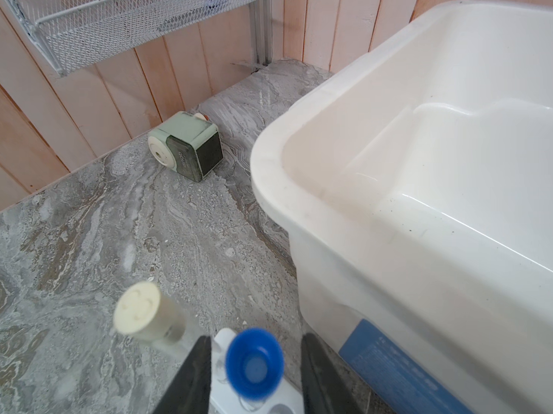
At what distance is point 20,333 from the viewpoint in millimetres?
221

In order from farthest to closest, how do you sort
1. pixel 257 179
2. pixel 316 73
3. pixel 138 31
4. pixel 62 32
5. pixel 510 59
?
pixel 316 73
pixel 138 31
pixel 62 32
pixel 510 59
pixel 257 179

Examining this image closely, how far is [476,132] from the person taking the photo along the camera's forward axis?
232 mm

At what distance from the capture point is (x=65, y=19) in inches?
8.90

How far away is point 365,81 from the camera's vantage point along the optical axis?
0.14 metres

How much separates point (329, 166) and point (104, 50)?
0.29 m

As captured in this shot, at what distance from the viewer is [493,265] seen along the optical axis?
0.836ft

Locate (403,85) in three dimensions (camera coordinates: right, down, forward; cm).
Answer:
(8.7, -8.0, 18.4)

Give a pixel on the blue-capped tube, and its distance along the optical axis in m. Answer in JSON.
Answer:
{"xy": [255, 364], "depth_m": 0.075}

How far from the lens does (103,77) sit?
1.270 feet

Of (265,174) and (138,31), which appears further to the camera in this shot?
(138,31)

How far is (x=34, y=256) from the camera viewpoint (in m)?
0.27

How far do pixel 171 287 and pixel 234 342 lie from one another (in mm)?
200

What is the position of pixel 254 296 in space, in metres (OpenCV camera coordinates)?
(-0.023, 0.080, 0.243)

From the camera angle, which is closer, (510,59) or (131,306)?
(131,306)

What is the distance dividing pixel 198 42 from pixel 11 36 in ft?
0.90

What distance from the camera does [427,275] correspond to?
7.2cm

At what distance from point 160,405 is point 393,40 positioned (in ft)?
0.66
